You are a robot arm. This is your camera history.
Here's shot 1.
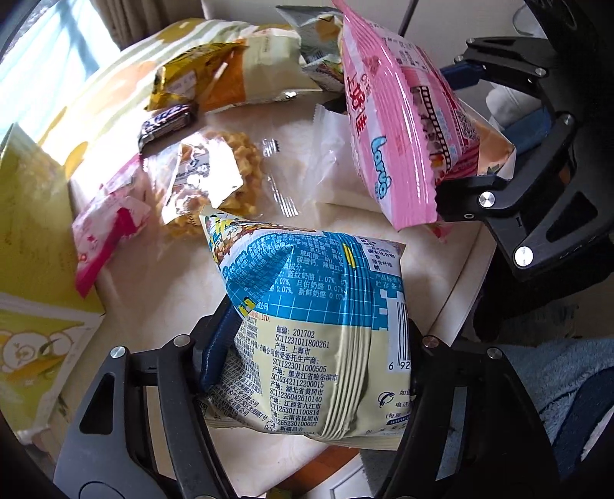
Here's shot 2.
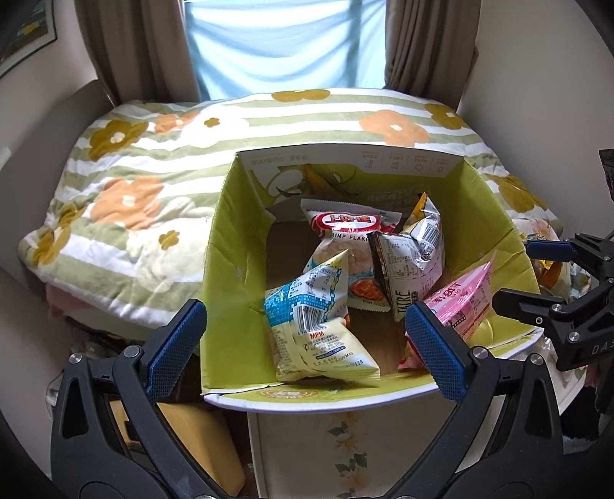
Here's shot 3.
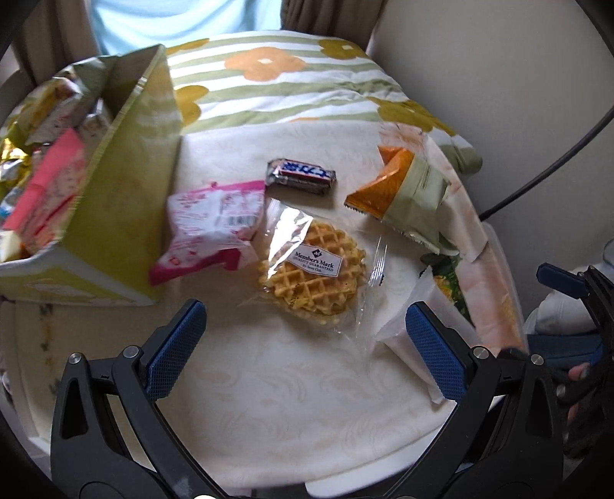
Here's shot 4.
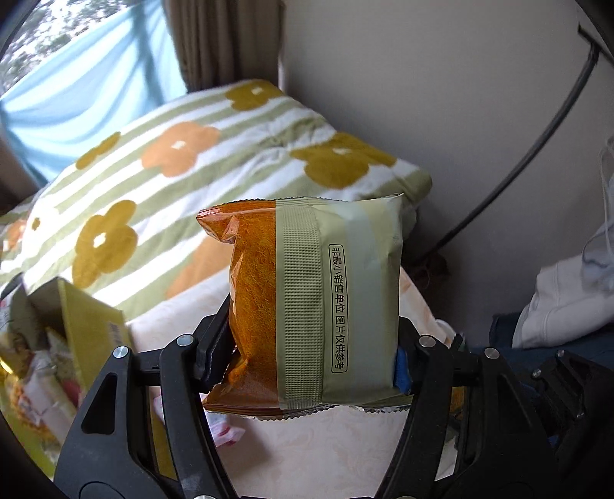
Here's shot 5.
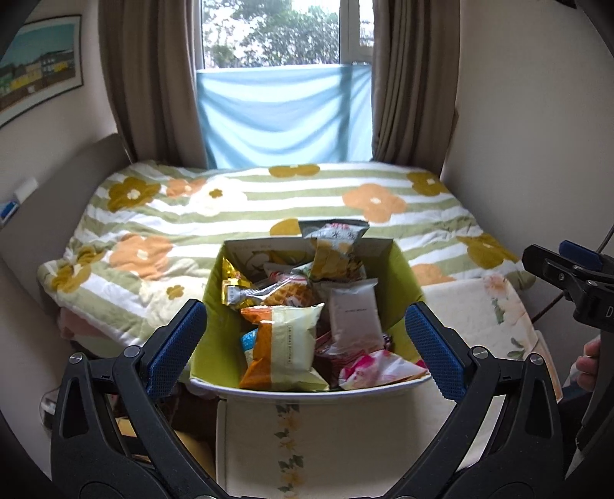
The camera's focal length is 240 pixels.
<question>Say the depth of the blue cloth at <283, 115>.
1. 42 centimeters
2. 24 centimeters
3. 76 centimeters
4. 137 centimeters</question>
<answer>4</answer>
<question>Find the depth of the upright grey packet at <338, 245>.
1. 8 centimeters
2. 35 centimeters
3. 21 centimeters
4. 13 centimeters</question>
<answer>2</answer>
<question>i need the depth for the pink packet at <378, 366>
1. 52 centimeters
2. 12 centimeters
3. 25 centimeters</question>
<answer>3</answer>
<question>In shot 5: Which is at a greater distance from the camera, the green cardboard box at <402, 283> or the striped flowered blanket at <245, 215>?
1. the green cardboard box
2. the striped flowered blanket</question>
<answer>2</answer>
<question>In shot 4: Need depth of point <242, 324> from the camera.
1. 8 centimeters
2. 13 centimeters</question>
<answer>1</answer>
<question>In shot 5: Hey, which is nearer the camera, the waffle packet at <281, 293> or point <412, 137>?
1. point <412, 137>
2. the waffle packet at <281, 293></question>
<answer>2</answer>
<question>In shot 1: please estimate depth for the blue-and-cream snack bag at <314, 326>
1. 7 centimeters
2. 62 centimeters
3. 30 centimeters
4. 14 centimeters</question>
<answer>1</answer>
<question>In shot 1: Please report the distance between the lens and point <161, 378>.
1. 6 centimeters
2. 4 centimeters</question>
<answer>1</answer>
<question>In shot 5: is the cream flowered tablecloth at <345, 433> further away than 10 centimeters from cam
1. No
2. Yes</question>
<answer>2</answer>
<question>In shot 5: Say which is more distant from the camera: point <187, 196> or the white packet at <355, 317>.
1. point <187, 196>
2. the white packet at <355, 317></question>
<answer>1</answer>
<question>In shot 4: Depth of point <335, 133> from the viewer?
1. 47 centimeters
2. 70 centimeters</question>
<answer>2</answer>
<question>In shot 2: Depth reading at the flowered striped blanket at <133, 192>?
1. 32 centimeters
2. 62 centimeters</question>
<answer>2</answer>
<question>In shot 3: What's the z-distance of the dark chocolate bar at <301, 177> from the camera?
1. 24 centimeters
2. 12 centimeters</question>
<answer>1</answer>
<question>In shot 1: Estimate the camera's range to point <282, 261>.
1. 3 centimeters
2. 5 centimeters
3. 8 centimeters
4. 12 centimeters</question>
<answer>3</answer>
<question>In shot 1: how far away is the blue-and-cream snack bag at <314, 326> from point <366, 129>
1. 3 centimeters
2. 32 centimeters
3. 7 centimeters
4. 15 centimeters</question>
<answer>3</answer>
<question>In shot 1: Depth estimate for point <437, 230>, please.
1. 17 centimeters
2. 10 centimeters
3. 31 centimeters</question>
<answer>2</answer>
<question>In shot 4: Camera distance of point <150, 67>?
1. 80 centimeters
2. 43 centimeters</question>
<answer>1</answer>
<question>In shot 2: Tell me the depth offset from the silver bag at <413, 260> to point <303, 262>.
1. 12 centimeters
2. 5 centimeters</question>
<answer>1</answer>
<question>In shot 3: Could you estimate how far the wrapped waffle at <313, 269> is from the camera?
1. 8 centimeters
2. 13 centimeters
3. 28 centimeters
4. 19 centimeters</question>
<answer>4</answer>
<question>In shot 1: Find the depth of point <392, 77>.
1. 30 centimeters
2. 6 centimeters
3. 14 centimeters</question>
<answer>2</answer>
